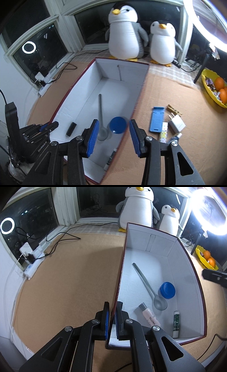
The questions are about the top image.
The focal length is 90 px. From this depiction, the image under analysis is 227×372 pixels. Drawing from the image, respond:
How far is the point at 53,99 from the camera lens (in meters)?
0.36

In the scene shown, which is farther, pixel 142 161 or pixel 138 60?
pixel 138 60

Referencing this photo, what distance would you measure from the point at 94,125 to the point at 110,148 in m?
0.16

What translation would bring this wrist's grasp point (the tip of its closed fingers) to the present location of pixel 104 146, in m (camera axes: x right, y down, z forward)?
(-0.028, 0.098, 0.094)

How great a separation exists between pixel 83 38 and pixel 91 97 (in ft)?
1.74

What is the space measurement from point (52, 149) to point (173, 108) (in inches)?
11.87

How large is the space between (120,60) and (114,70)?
60mm

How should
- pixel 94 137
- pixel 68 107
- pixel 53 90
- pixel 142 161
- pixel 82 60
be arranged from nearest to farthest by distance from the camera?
pixel 94 137 → pixel 142 161 → pixel 68 107 → pixel 53 90 → pixel 82 60

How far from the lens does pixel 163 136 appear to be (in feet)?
0.65

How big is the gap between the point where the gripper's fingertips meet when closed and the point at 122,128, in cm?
11.1

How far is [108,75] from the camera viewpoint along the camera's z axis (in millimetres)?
339

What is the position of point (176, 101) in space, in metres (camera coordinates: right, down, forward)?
(0.219, 0.008, 0.250)

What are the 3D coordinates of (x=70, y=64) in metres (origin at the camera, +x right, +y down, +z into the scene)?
(-0.287, -0.231, 0.499)

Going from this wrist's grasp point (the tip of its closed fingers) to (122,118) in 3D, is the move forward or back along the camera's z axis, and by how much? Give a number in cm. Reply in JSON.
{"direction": "forward", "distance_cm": 11.4}

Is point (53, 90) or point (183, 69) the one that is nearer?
point (183, 69)

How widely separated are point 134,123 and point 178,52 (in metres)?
0.46

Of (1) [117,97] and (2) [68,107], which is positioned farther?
(1) [117,97]

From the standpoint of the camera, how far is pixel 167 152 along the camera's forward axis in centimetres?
6.0

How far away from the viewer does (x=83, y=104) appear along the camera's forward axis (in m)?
0.30

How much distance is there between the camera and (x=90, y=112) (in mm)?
288

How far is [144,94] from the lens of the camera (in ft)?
0.94

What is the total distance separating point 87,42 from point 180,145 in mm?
812

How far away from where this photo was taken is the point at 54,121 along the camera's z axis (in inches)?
7.60

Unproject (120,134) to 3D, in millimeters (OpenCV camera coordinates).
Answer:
(18, 99, 235)

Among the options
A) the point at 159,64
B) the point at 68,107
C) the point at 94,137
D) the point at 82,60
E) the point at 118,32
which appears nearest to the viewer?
the point at 94,137

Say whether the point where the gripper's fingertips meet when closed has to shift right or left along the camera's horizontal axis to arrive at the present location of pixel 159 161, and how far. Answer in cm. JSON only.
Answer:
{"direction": "right", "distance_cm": 3.2}

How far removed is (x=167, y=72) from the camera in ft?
1.06
